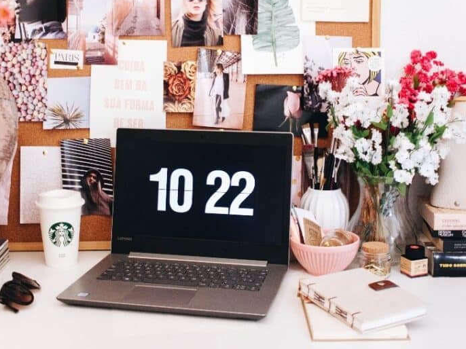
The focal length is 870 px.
Length of the straight line joining the laptop keyboard at (186, 274) and the glass vase at (383, 215) in metres? Answer: 0.37 m
Report the point-to-point distance between the portrait photo of woman at (196, 7) and the pinned photograph at (278, 24). [metres] Answer: 0.16 m
How long is the laptop keyboard in actual size in metres? Answer: 0.28 m
Give your best guess for how wide the glass vase at (383, 215) is. [metres] Answer: 0.11 m
